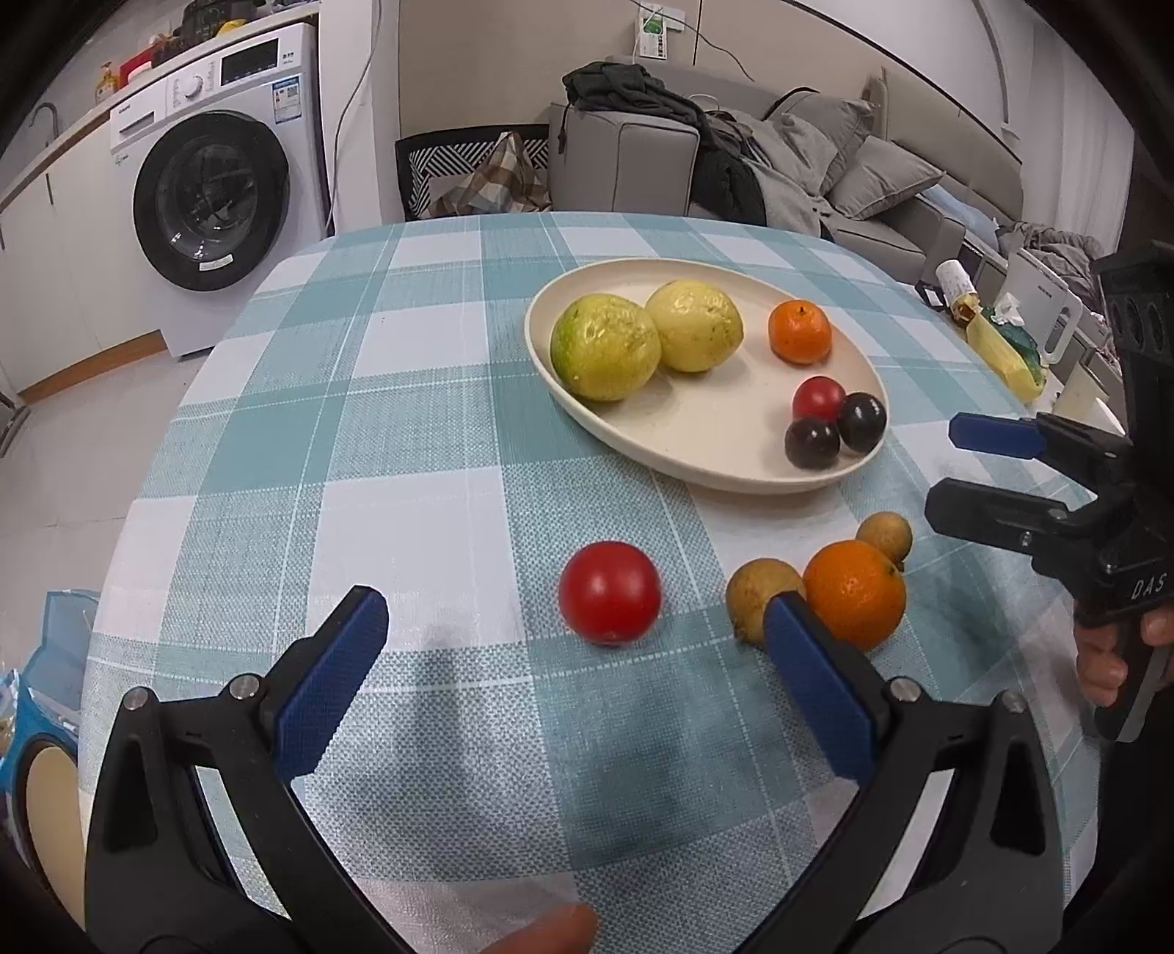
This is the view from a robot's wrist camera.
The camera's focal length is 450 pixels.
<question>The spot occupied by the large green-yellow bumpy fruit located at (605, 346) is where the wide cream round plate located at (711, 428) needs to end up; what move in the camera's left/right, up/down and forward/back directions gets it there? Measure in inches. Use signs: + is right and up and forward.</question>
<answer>(-2.0, 1.2, -1.1)</answer>
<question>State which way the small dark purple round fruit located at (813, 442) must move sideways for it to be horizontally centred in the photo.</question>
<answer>left</answer>
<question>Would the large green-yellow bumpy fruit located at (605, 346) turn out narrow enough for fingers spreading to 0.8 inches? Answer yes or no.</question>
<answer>no</answer>
